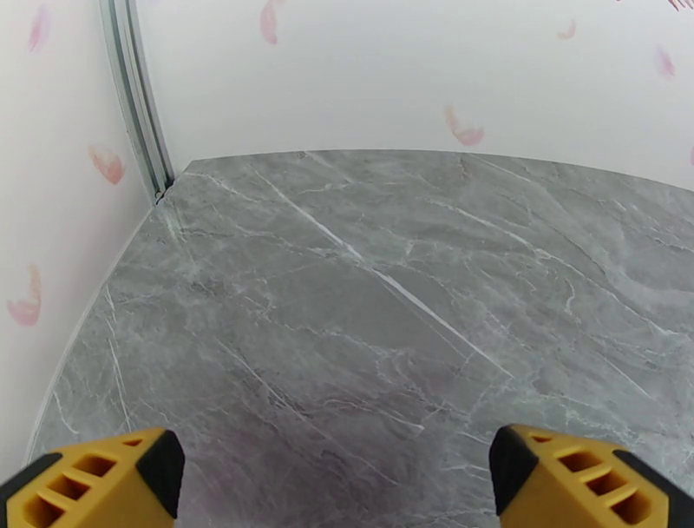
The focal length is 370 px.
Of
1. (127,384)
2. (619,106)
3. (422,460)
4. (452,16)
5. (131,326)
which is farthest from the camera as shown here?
(619,106)

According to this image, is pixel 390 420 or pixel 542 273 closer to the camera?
pixel 390 420

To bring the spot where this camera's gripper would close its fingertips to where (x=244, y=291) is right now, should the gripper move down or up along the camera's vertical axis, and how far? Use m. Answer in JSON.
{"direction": "up", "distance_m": 0.035}

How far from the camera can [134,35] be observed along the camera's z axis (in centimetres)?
30.4

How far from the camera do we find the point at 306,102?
0.40 meters

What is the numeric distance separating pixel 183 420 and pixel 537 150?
490 millimetres

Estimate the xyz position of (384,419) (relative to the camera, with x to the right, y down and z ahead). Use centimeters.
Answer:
(2.5, 8.1, 19.3)

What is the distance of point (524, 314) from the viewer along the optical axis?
23.9 centimetres

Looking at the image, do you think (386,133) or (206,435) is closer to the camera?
(206,435)

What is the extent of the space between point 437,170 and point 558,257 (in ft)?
0.57

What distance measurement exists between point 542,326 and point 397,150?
0.29m

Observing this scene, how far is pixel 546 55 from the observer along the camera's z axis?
0.32 metres

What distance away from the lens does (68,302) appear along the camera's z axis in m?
0.28

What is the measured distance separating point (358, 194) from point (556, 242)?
0.20 metres

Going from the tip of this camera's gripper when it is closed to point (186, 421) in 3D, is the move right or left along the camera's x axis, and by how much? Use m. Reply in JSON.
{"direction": "left", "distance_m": 0.095}

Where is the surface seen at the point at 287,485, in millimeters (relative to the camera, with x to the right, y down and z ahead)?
(-28, 111, 166)

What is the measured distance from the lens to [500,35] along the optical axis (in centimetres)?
31.4

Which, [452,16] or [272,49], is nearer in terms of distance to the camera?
[452,16]

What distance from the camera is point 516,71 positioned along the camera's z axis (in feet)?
1.12

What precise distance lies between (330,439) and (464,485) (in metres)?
0.08

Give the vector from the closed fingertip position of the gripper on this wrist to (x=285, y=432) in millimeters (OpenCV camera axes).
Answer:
(-33, 40, 99)

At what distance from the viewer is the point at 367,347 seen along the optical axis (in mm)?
229

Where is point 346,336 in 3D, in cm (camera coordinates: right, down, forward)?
(0.4, 4.0, 23.6)

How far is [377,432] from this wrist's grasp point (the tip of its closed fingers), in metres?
0.11

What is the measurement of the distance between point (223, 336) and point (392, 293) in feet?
0.41

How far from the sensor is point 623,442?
0.507ft

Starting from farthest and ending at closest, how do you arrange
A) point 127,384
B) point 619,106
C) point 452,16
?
point 619,106 > point 452,16 > point 127,384
